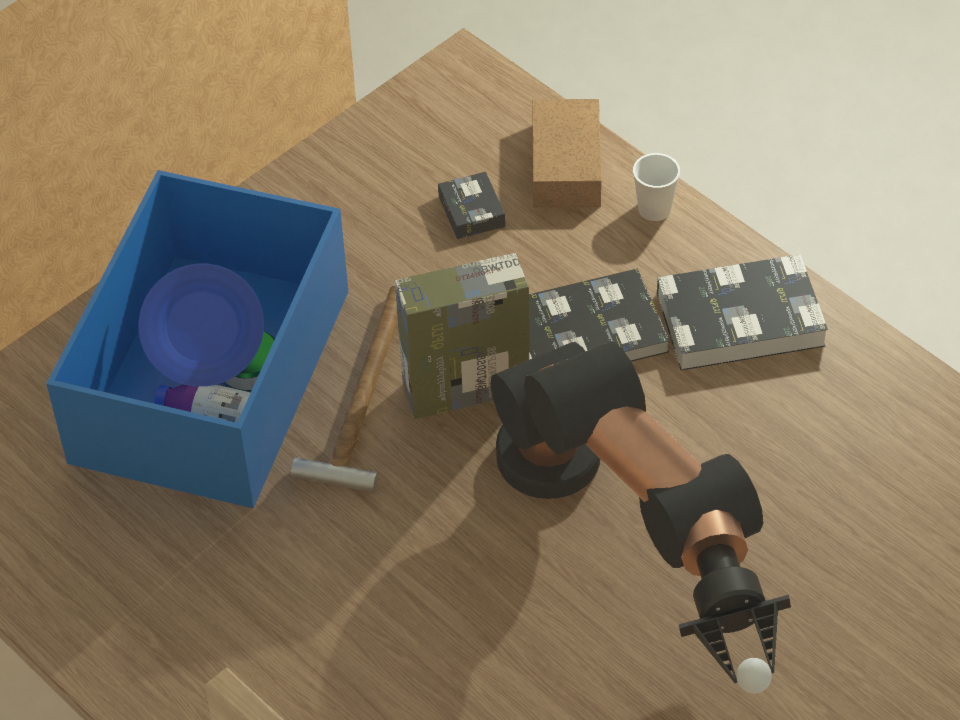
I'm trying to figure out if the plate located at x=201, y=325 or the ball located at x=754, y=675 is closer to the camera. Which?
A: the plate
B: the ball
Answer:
B: the ball
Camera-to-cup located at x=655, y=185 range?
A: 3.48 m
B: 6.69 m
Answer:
A: 3.48 m
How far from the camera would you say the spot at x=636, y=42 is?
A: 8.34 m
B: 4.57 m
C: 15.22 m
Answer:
B: 4.57 m
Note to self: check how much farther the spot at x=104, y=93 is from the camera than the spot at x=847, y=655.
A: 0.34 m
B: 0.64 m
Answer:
B: 0.64 m
